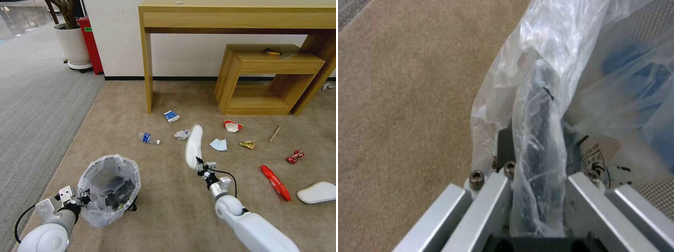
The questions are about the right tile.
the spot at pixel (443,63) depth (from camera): 42.5 cm
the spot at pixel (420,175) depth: 33.8 cm
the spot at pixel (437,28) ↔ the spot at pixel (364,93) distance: 20.7 cm
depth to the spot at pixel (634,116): 20.0 cm
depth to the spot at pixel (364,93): 35.5 cm
